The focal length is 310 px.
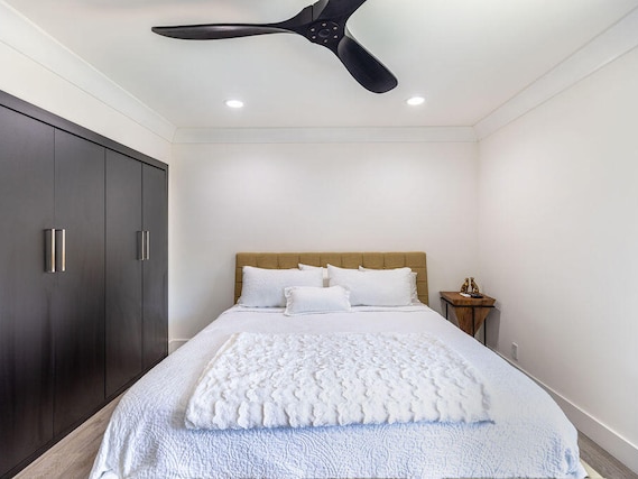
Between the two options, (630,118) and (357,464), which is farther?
(630,118)

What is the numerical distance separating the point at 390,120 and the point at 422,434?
2.73 meters

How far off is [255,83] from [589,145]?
230 cm

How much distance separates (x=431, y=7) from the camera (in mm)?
1542

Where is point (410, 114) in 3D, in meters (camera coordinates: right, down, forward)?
(0.88, -1.19, 2.95)

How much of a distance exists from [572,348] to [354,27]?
2473 mm

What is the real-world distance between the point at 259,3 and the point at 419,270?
2.68m

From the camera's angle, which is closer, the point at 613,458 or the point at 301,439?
the point at 301,439

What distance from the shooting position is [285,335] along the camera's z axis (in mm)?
2000

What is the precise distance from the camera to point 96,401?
227 cm

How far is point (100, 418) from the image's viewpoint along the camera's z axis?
221 centimetres

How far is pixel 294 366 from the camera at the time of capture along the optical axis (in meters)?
1.53

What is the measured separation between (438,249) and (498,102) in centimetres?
150

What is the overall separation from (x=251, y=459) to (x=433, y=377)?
836 mm

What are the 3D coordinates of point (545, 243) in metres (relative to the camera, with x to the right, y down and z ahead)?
(1.72, 0.03, 2.34)

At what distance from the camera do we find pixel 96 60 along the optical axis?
206cm

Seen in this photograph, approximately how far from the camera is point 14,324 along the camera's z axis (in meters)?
1.67

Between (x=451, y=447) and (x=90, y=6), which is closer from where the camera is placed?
(x=451, y=447)

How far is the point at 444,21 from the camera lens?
1651 millimetres

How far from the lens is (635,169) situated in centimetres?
166

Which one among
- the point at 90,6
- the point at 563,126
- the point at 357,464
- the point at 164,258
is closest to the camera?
the point at 357,464

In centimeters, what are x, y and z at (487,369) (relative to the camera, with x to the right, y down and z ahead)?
(85, 66, 155)

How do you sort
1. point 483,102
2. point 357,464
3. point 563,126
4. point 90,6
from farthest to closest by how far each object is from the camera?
point 483,102
point 563,126
point 90,6
point 357,464
